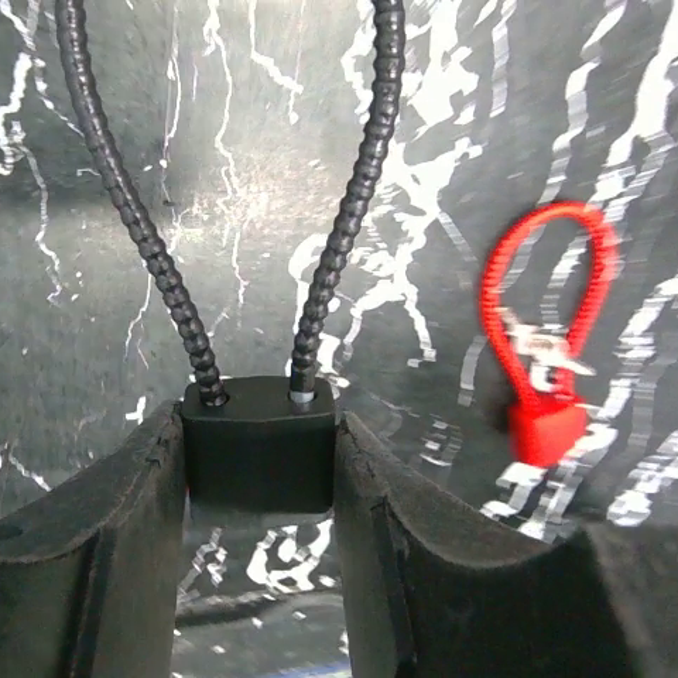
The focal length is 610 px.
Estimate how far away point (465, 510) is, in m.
0.084
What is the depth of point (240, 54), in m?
0.196
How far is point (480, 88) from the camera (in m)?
0.222
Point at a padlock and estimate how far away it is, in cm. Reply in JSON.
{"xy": [548, 420], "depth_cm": 30.3}
